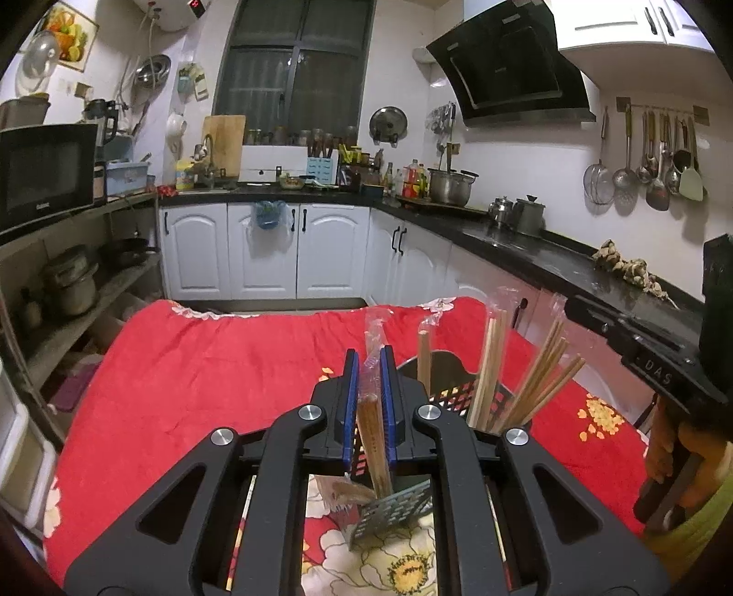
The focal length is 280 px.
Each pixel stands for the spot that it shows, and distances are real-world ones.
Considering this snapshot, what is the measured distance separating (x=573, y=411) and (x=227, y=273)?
1689 mm

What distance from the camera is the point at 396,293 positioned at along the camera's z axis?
134.6 centimetres

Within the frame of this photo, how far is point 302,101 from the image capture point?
1810mm

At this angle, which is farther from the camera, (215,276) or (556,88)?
(215,276)

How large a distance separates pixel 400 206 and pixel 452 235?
52.6cm

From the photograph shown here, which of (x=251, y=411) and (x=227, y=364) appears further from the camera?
(x=227, y=364)

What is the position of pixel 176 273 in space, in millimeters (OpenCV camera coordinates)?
(-1139, -107, 1418)

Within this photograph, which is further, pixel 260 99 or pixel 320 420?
pixel 260 99

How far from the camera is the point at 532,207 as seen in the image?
3.328 feet

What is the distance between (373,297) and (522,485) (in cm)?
160.9

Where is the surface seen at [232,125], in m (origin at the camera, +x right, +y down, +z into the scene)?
(-0.957, -1.193, 1.613)

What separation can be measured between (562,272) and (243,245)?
150.8cm

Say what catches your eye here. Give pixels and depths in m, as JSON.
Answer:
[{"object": "dark basket holder", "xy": [458, 399], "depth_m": 0.260}, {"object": "tilted perforated metal holder", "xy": [394, 514], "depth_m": 0.175}, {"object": "red floral cloth", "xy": [206, 367], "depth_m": 0.370}]

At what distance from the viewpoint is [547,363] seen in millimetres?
196

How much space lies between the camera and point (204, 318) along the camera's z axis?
49.2 cm

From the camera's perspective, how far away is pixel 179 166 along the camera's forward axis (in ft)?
5.04

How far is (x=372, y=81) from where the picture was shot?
1.77 m

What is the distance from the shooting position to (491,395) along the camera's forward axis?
0.25m
